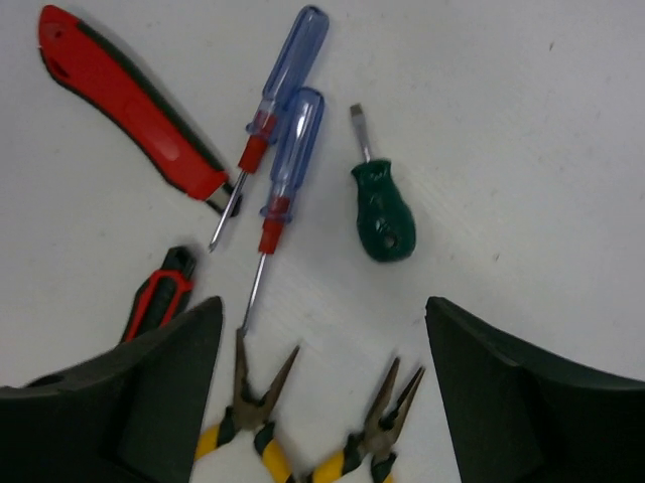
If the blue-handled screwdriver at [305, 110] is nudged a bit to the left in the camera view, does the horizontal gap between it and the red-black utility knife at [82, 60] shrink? Yes.
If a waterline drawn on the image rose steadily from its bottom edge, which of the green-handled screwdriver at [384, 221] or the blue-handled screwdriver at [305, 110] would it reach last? The blue-handled screwdriver.
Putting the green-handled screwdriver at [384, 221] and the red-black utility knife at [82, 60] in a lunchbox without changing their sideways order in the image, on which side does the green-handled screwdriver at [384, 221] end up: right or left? Right.
